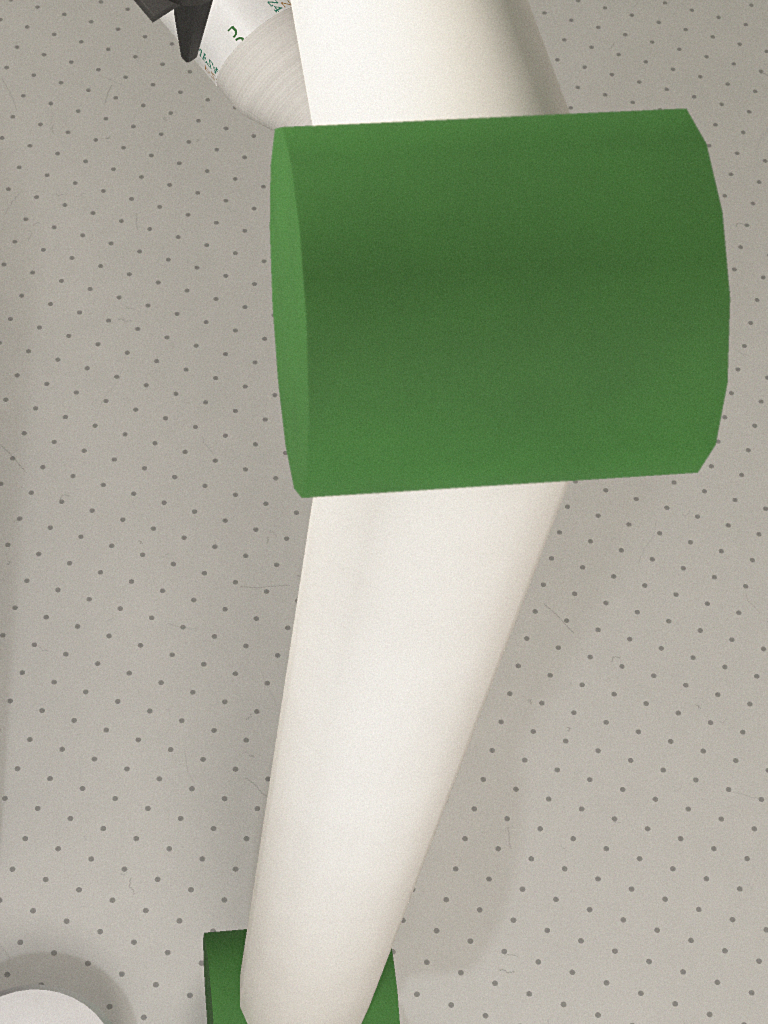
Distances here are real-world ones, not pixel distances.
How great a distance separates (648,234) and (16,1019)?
2.574 ft

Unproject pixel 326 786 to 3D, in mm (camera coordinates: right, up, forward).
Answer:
(-16, -76, 702)

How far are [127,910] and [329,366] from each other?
0.813m

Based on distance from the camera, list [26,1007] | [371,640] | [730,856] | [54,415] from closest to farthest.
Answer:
[371,640], [26,1007], [730,856], [54,415]

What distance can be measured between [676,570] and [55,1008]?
41.0 cm

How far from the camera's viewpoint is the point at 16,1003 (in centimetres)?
115.9

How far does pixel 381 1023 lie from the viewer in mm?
1047

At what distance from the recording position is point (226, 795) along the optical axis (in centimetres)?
126.0

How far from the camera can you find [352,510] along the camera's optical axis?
53.6cm

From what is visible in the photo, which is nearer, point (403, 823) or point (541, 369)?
point (541, 369)

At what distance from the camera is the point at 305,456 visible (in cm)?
46.5

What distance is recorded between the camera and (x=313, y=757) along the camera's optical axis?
0.689 meters

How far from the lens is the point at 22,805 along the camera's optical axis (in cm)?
124.9

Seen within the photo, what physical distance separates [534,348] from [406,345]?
23 millimetres

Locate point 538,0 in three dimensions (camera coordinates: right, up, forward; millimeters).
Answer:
(95, 316, 1559)

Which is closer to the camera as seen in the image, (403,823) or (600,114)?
(600,114)

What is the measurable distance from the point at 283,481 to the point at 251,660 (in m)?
0.111

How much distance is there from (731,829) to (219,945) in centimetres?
32.2

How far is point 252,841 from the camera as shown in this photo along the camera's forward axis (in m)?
1.248

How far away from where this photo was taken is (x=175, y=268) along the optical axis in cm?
143.1

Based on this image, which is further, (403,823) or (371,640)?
(403,823)

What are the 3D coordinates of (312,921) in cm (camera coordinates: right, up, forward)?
(-2.4, -13.5, 83.3)

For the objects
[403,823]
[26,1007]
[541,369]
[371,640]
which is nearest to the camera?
[541,369]
